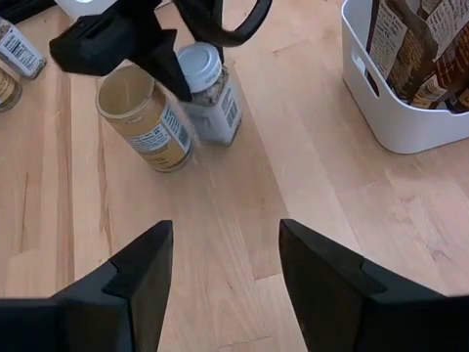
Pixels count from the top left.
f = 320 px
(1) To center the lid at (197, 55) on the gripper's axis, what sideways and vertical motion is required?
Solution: 9 millimeters to the left / 59 millimeters up
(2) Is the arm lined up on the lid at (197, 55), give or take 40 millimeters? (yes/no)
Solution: No
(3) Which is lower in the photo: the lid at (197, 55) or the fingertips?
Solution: The fingertips
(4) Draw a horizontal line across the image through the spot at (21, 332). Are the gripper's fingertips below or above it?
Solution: Above
